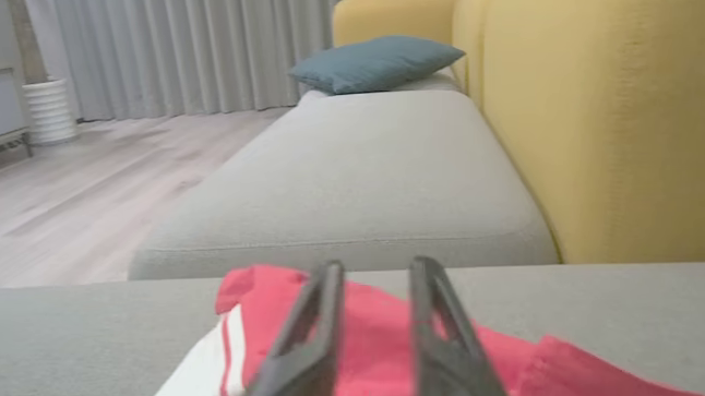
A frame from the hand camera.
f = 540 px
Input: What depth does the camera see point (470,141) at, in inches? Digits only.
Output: 39.3
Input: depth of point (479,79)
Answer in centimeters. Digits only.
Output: 163.9
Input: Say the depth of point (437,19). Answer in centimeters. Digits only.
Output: 277.1
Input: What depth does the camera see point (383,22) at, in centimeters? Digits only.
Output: 285.1
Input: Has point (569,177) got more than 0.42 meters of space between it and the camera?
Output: yes
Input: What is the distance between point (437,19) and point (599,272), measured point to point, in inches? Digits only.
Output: 99.3
